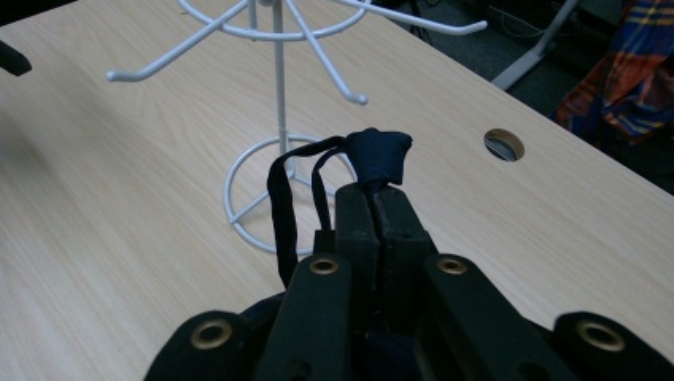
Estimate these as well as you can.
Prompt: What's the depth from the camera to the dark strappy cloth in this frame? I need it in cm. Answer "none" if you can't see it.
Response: 11.6 cm

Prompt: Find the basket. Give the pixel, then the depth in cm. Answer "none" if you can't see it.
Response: none

